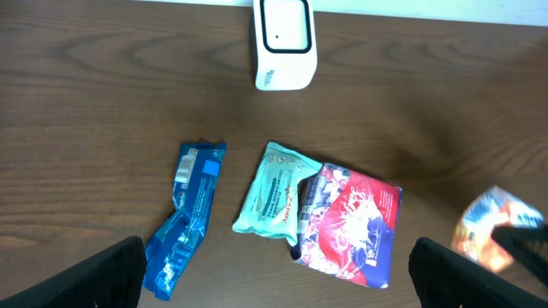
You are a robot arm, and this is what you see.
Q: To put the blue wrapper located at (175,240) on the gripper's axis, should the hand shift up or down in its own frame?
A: down
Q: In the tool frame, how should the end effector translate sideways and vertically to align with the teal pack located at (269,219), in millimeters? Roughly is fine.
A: left: 8mm, down: 145mm
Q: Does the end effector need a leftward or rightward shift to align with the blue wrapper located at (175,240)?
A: left
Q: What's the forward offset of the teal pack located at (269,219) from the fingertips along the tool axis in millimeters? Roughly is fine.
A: 194mm
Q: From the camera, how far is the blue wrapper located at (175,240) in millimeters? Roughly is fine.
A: 303mm
